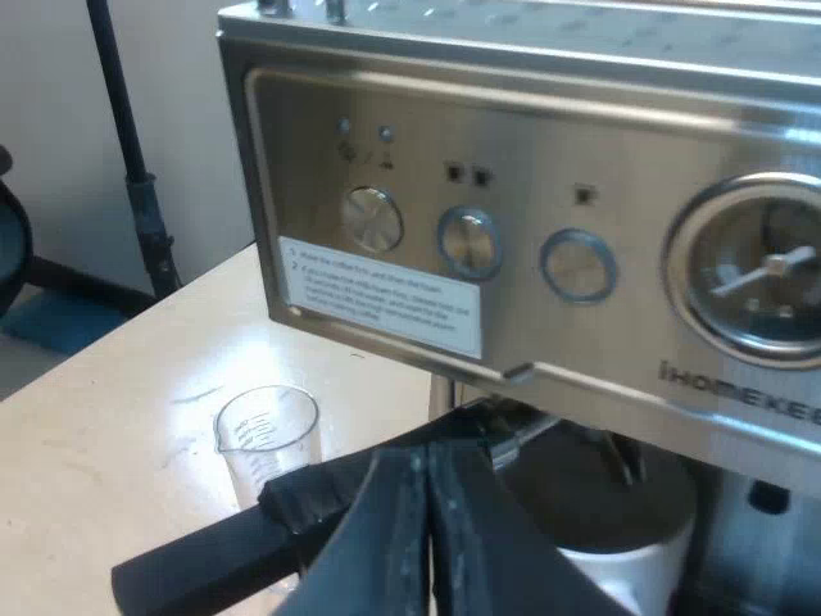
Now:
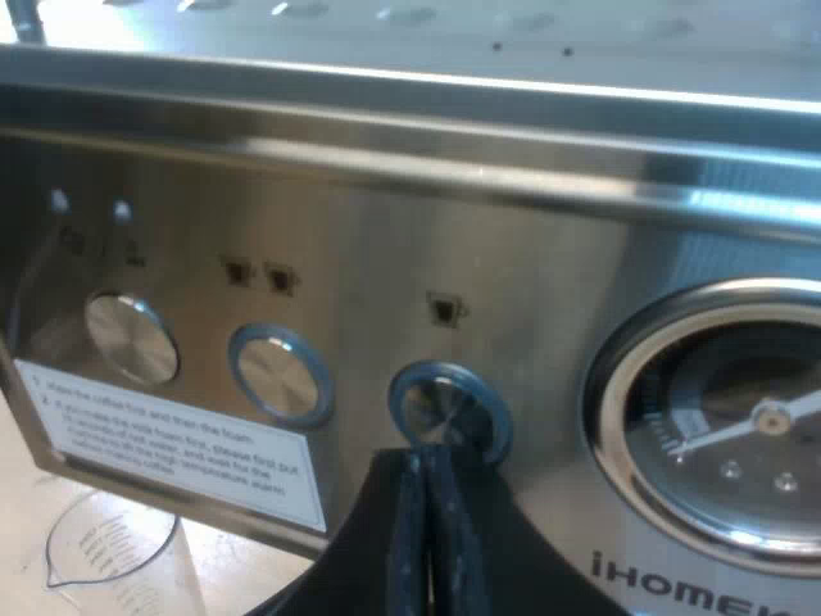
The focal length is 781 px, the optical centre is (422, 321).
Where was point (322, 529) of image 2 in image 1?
[477, 357]
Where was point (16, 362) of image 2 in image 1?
[280, 238]
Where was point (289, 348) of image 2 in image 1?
[479, 222]
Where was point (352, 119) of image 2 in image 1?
[544, 77]
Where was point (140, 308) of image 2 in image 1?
[382, 197]
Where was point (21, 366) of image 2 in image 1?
[283, 241]
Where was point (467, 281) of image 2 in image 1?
[601, 177]
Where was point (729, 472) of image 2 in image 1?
[751, 307]
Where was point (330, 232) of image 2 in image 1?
[519, 146]
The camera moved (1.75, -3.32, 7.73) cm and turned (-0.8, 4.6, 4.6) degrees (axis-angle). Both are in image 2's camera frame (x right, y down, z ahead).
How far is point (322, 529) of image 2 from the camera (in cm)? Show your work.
In image 1: (477, 357)
Lens distortion: small
Corrected for the turn = (477, 357) rotated by (0.8, -4.6, -4.6) degrees = (417, 344)
Disparity in y = 344 - 529 = -185 px
Pixels from centre = 344 - 321 = 23 px
Depth = (focal length · move down - pixels from centre · move ahead) / disparity = (781 · (-3.32) - 23 · 7.73) / (-185) = (-2592.92 - 177.79) / (-185) = -2770.71 / (-185) = 15.0 cm
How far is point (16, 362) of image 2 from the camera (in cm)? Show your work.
In image 1: (280, 238)
Lens distortion: small
Corrected for the turn = (280, 238) rotated by (0.8, -4.6, -4.6) degrees = (207, 240)
Disparity in x = 207 - 16 = 191 px
Pixels from centre = 207 - 422 = -215 px
Depth = (focal length · move right - pixels from centre · move ahead) / disparity = (781 · 1.75 - (-215) · 7.73) / 191 = (1366.75 - (-1661.95)) / 191 = 3028.7 / 191 = 15.9 cm
